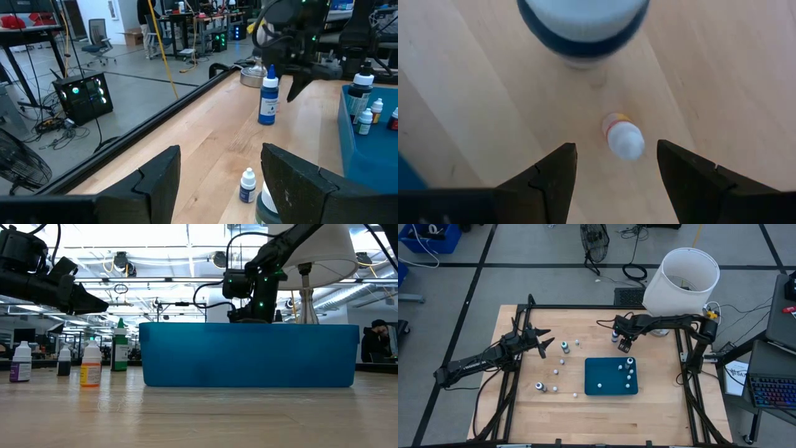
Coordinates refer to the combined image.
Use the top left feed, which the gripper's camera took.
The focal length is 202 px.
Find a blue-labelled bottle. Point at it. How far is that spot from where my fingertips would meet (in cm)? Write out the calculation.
Where the fingertips would meet: at (219, 149), depth ≈ 11.0 cm
Blue-labelled bottle: at (268, 100), depth ≈ 38.6 cm
Forward = object depth - fingertip depth = 38.6 - 11.0 = 27.6 cm
Right of the fingertips ≈ 12.1 cm
Down from the fingertips ≈ -4.5 cm
Total distance = sqrt(forward^2 + right^2 + down^2) = sqrt(27.6^2 + 12.1^2 + (-4.5)^2) = 30.5 cm
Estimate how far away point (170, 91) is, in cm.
234.0
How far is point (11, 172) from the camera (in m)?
1.042
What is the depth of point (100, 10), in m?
4.019
